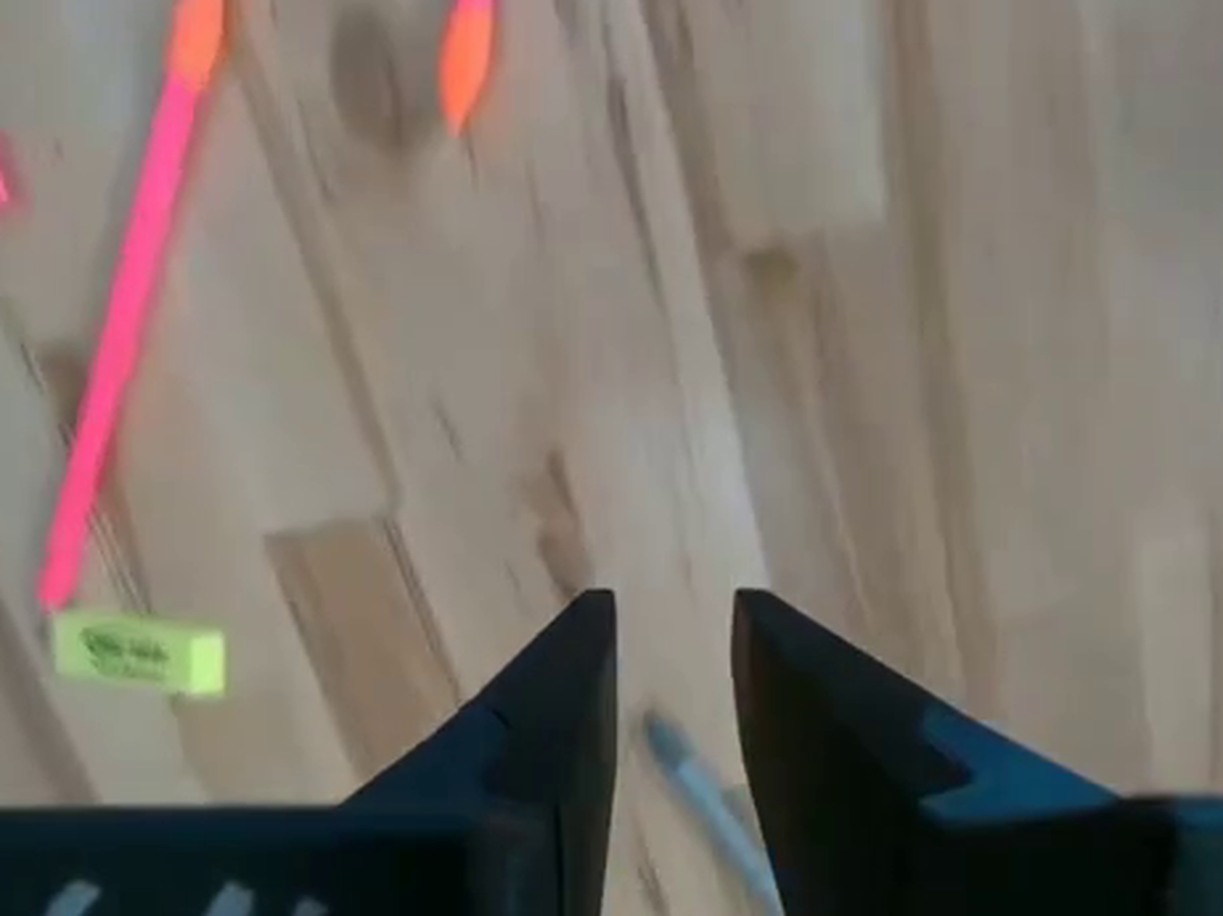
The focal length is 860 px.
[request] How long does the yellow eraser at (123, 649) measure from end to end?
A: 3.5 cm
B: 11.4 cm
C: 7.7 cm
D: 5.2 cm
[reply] D
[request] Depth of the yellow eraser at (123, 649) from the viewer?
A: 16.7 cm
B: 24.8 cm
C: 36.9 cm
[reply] B
